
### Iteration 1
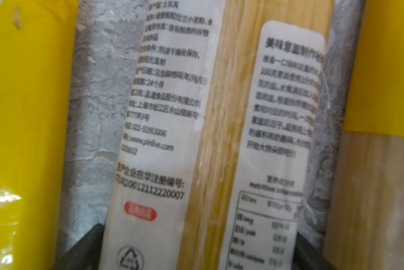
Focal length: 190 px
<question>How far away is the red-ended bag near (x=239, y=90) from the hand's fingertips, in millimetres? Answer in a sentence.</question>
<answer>Distance from the claw tips to the red-ended bag near (x=239, y=90) is estimated at 69mm.</answer>

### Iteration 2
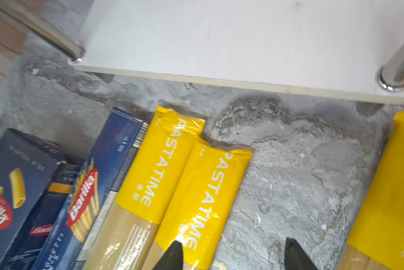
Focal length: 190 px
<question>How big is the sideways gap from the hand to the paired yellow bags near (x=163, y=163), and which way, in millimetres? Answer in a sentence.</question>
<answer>Laterally, the paired yellow bags near (x=163, y=163) lie away from the gripper tips by 96mm left.</answer>

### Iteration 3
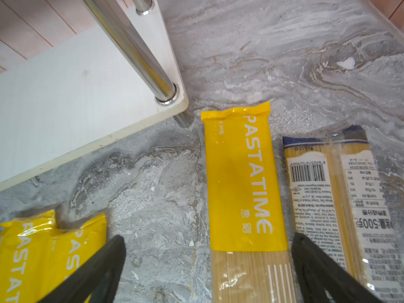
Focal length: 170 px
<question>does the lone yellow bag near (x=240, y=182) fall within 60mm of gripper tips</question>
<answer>no</answer>

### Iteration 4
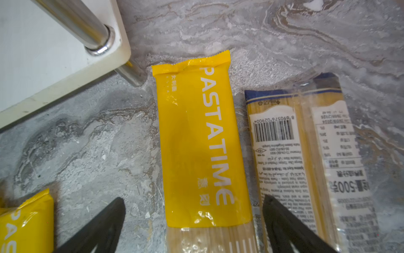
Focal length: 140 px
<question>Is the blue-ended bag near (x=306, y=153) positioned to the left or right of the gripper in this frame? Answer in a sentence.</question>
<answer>In this image, the blue-ended bag near (x=306, y=153) sits on the gripper's right.</answer>
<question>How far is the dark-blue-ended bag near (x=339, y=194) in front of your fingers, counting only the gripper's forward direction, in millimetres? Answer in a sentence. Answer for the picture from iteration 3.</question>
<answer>For the fingertips to be even with the dark-blue-ended bag near (x=339, y=194), the arm must advance 69mm.</answer>
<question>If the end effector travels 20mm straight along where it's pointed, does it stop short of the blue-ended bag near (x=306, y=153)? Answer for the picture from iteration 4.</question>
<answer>yes</answer>
